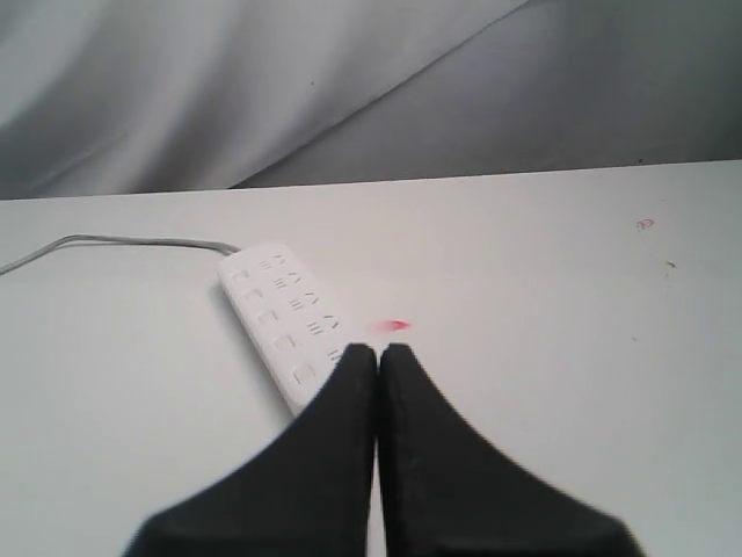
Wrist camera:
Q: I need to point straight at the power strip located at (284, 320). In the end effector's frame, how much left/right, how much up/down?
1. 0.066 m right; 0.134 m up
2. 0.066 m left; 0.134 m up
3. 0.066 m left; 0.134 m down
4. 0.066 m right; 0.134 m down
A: 3
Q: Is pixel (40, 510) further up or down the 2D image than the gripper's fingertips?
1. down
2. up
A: 1
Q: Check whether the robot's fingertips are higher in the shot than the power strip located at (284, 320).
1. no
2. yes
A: 1
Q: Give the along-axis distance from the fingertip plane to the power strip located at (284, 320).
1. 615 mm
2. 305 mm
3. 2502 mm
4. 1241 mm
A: 2
